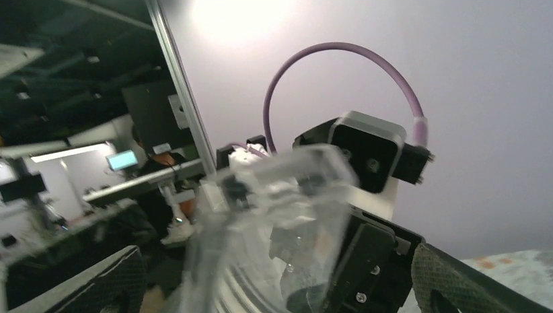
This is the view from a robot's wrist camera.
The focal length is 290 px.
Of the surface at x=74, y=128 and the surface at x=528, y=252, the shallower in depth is the surface at x=528, y=252.
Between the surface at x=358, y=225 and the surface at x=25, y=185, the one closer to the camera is the surface at x=358, y=225.
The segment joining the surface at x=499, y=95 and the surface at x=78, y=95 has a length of 482.6 cm.
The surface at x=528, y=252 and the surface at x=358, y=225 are 70.0 cm apart.
